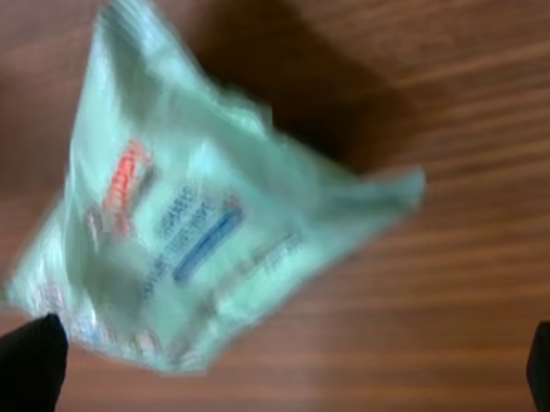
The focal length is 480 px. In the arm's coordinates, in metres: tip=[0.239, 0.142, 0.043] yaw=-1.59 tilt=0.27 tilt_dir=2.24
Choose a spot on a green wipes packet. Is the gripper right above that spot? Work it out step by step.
Green wipes packet: pixel (207, 213)
Spot straight below the gripper: (319, 251)
Error right in the image ≈ -0.026 m
Error up in the image ≈ 0.009 m
Image right, in the arm's axes = (cos(yaw), sin(yaw)) = (cos(-1.59), sin(-1.59)) = (-0.019, -1.000)
Image up, in the arm's axes = (-sin(yaw), cos(yaw)) = (1.000, -0.019)
Move = error right × image right + error up × image up = -0.026 × (-0.019, -1.000) + 0.009 × (1.000, -0.019) = (0.009, 0.026) m
New position = tip + move = (0.239, 0.142) + (0.009, 0.026) = (0.248, 0.168) m
Distance to move = √(0.009² + 0.026²) = 0.028 m
Lined up (within 0.02 m)? 0.028 ≥ 0.02, so no
